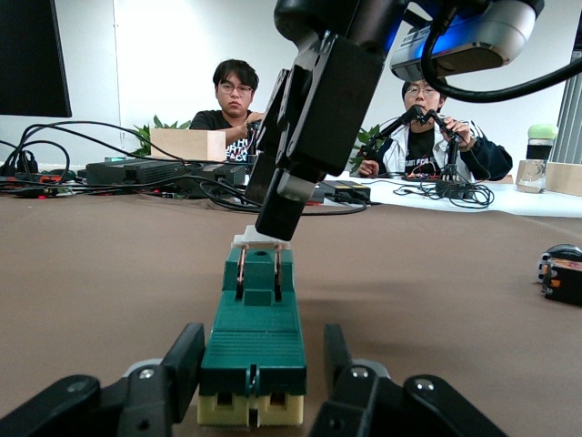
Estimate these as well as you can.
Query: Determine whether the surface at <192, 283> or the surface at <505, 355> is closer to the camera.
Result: surface at <505, 355>
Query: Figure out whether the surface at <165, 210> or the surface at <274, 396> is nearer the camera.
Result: surface at <274, 396>
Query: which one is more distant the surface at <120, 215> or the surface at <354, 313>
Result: surface at <120, 215>
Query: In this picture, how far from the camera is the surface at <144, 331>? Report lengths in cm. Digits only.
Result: 21.8
